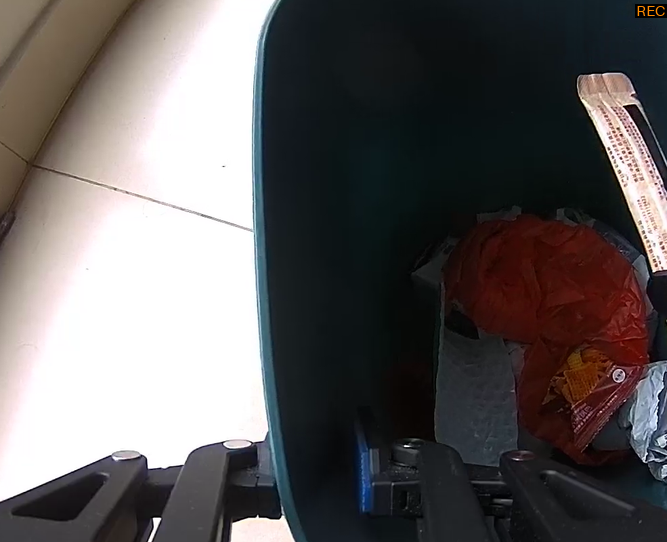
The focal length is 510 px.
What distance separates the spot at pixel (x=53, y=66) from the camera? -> 52.6 cm.
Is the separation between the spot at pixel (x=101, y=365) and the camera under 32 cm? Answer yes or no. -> No.
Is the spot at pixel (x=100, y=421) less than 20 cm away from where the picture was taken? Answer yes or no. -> No.
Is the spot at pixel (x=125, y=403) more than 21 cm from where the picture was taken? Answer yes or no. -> Yes.
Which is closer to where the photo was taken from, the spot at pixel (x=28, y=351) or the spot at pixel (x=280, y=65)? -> The spot at pixel (x=280, y=65).
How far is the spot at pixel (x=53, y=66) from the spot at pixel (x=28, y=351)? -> 35.3 cm.
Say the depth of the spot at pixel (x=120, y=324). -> 44.1 cm.
